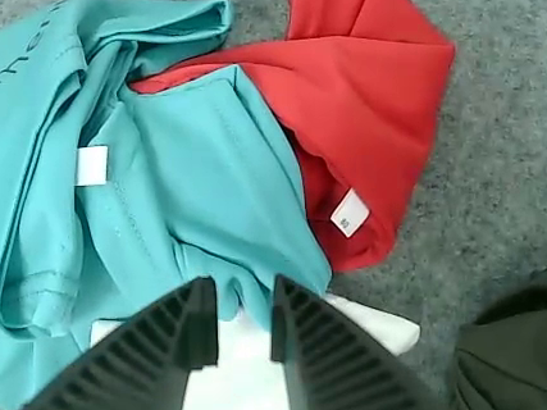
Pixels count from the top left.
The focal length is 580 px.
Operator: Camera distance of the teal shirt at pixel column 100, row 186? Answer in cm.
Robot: About 17.7 cm from the camera.
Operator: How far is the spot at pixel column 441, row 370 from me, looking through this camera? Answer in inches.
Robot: Roughly 10.3 in from the viewpoint.
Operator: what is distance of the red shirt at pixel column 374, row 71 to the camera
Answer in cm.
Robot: Roughly 19.8 cm.
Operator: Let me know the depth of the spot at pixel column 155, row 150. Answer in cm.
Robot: Approximately 18.6 cm.
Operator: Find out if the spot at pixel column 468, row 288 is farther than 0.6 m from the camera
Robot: No.
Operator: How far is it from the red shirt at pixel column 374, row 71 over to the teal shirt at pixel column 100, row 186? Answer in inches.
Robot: 3.9 in or so.
